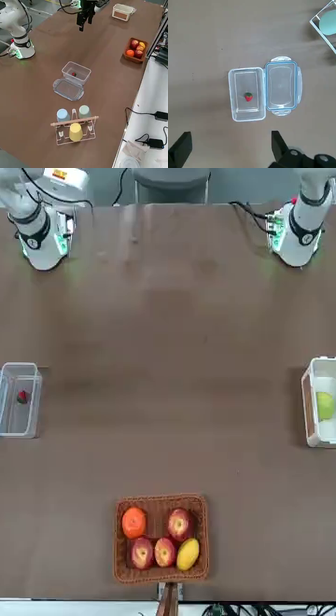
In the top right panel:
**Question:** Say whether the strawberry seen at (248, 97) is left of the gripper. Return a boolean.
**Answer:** False

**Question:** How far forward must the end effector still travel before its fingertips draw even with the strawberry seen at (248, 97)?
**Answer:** 38.9 centimeters.

